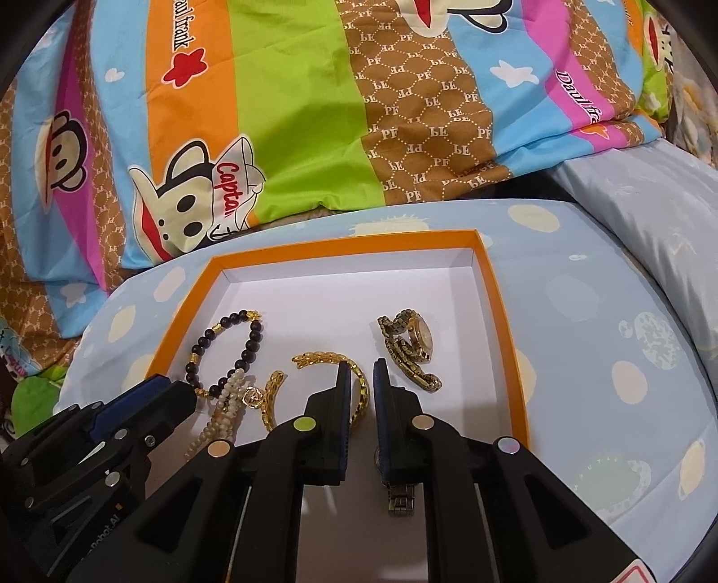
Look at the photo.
Of pixel (260, 353) and pixel (387, 113), the shallower in depth is pixel (260, 353).
Of pixel (521, 356) and pixel (319, 342), the shallower in depth is pixel (521, 356).
Of pixel (326, 300) and pixel (143, 211), the shallower in depth is pixel (326, 300).
Pixel (292, 102) has a depth from the camera of 9.8 inches.
